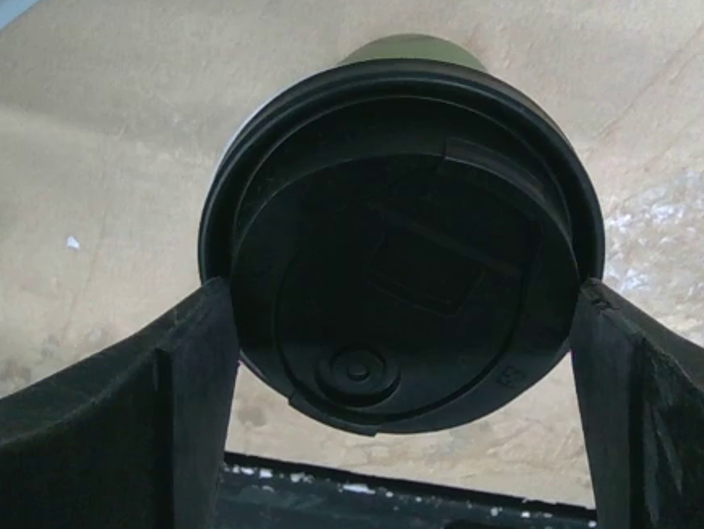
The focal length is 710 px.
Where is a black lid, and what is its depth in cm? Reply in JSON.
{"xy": [403, 218], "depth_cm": 13.2}
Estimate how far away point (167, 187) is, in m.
0.272
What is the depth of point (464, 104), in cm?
13.5
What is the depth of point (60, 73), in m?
0.254
